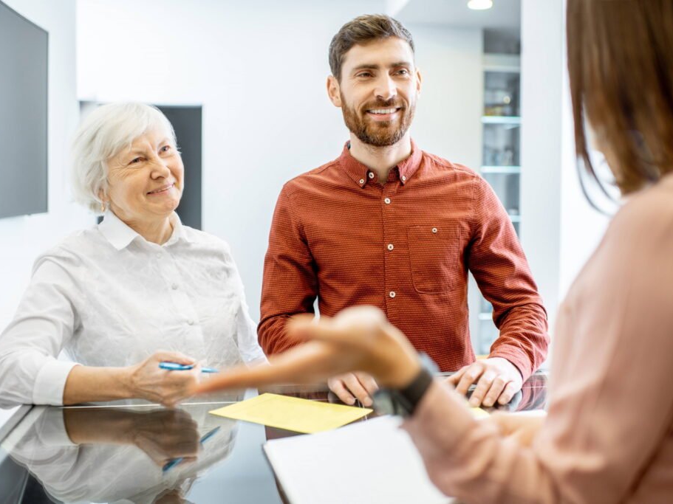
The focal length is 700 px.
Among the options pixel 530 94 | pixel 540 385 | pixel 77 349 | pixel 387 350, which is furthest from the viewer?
pixel 530 94

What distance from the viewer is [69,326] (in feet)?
5.32

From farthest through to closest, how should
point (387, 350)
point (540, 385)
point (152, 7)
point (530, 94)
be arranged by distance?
point (152, 7) → point (530, 94) → point (540, 385) → point (387, 350)

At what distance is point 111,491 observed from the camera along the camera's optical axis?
90 cm

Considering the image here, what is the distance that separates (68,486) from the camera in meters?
0.92

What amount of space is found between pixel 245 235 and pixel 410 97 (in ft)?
11.9

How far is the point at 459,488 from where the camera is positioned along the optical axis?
1.95 feet

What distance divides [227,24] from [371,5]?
117cm

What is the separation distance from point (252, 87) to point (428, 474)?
5.11 metres

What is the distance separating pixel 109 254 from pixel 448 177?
95 cm

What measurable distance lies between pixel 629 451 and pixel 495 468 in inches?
4.2

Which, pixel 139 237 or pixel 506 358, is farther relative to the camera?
pixel 139 237

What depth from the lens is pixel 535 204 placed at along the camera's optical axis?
380 cm

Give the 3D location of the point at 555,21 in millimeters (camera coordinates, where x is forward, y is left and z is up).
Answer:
(3627, -1140, 1206)

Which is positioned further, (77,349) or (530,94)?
(530,94)

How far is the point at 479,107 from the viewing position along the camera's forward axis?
217 inches

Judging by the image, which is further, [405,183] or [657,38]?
[405,183]

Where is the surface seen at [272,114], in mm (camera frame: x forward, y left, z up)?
(5489, 498, 1083)

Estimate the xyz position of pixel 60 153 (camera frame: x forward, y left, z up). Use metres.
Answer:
(4.15, 1.63, 0.58)

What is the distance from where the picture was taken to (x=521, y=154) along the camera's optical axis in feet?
12.9

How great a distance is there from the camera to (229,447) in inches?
42.0

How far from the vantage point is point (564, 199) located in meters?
3.52

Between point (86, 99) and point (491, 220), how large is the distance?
13.7 feet
